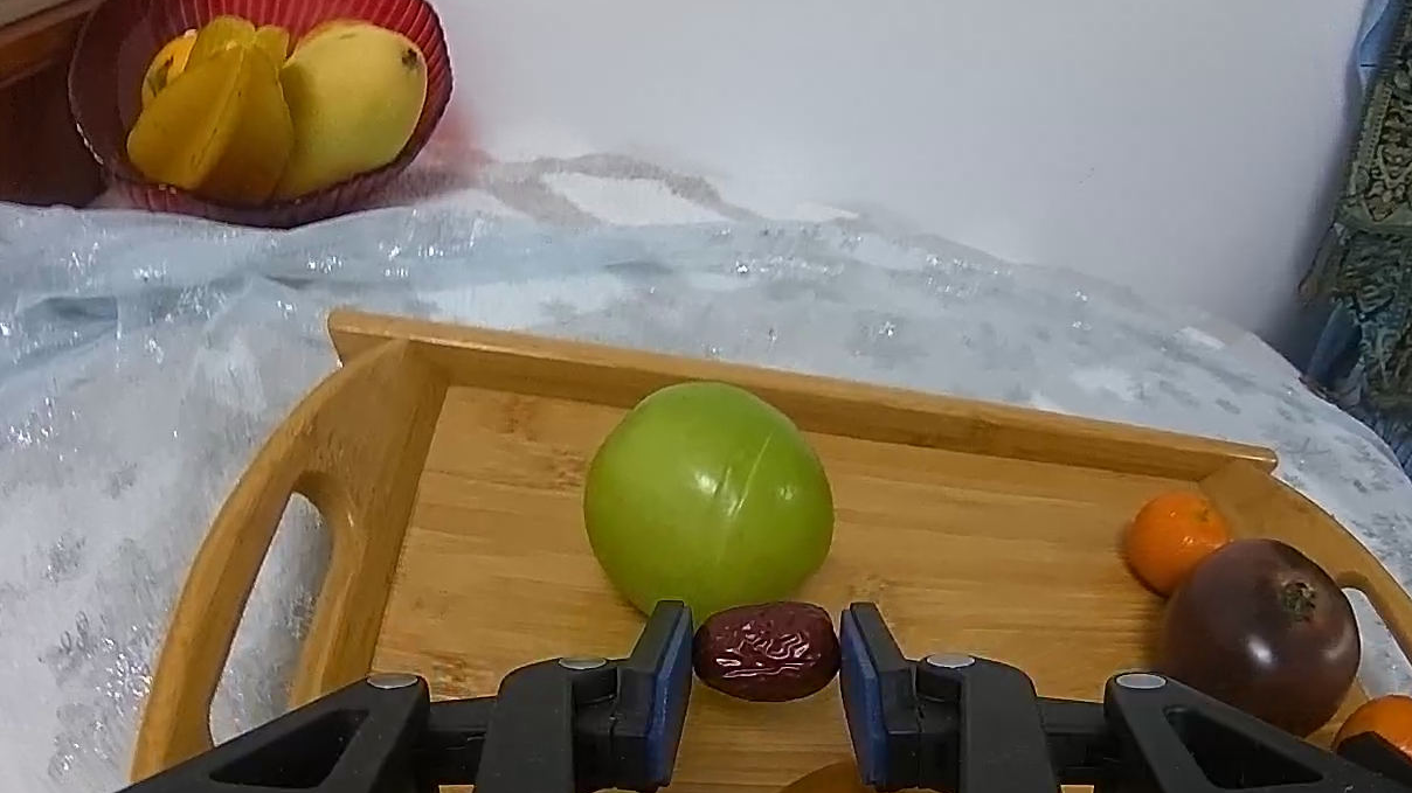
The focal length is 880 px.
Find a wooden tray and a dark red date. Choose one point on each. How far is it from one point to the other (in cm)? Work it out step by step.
Wooden tray: pixel (497, 519), depth ≈ 23.6 cm
Dark red date: pixel (766, 667), depth ≈ 14.1 cm
Difference across the image ≈ 7.7 cm
Depth difference = 23.6 − 14.1 = 9.5 cm
Distance = √(difference across the image² + depth difference²) = √(7.7² + 9.5²) = 12.2 cm
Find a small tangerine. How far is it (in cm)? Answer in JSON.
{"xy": [1177, 538], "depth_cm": 26.8}
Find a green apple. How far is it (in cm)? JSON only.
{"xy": [710, 515], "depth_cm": 19.2}
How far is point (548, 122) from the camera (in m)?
0.570
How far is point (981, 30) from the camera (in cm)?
56.6
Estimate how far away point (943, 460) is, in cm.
31.1
